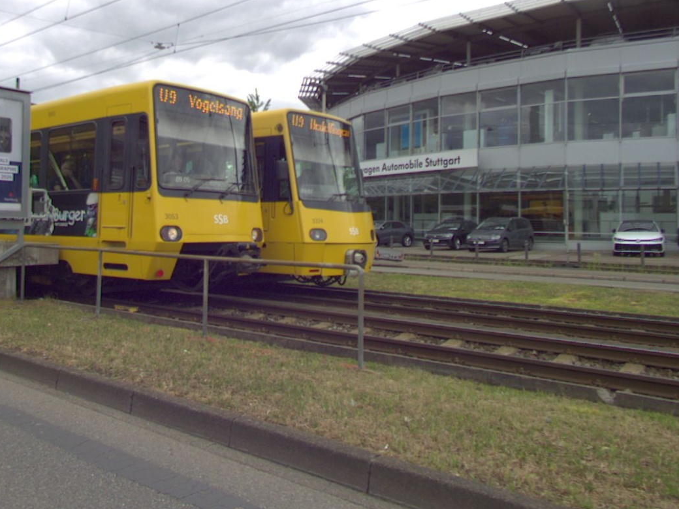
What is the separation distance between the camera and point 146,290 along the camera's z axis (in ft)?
39.7

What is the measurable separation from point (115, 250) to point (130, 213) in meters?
0.58

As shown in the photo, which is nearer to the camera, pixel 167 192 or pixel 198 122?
pixel 167 192

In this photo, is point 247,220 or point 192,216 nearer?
point 192,216

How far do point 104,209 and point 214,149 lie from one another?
9.10 ft

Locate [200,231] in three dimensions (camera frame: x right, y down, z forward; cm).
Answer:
(-218, -34, 999)

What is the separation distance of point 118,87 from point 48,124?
189 cm

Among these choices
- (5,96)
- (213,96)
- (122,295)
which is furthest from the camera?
(122,295)

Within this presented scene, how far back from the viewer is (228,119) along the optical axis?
1112 centimetres

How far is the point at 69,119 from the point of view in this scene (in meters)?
10.3

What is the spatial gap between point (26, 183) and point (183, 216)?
258 cm

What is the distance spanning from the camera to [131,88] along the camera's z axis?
949cm

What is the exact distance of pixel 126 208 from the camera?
946 cm

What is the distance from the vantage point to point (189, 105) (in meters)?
10.2

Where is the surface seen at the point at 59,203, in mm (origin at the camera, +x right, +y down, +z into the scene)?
(-4758, -814, 10442)

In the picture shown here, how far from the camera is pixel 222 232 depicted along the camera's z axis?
10400mm

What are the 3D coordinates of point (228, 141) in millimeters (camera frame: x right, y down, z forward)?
(-1941, -1913, 11130)

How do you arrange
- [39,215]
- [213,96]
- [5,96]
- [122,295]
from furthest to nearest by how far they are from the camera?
[122,295], [213,96], [39,215], [5,96]

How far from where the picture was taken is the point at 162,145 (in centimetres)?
1116

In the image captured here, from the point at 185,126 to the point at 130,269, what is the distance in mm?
2489

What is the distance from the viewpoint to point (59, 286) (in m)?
11.2

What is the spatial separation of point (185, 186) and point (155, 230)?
87cm

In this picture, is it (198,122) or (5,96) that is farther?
(198,122)
